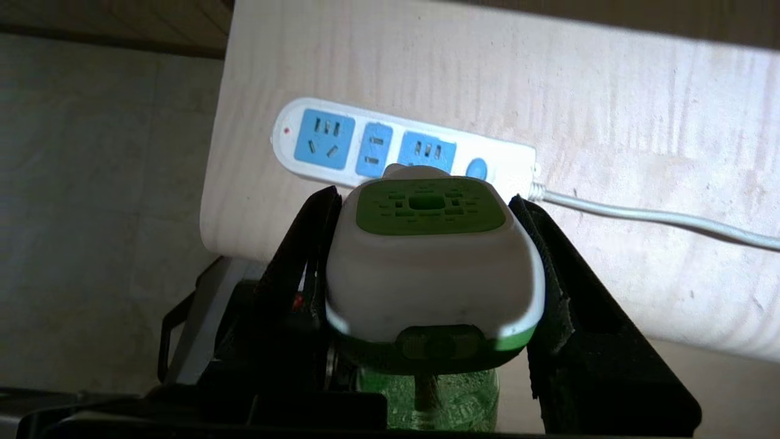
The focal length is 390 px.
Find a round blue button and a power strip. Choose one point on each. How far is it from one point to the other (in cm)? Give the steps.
Round blue button: pixel (478, 166), depth ≈ 25.3 cm
Power strip: pixel (337, 142), depth ≈ 26.1 cm
Difference across the image ≈ 9.4 cm
Depth difference = 26.1 − 25.3 = 0.8 cm
Straight-line distance = √(difference across the image² + depth difference²) = √(9.4² + 0.8²) = 9.4 cm
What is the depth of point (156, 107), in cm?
113.4
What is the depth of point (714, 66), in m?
0.265
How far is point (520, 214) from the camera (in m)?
0.106
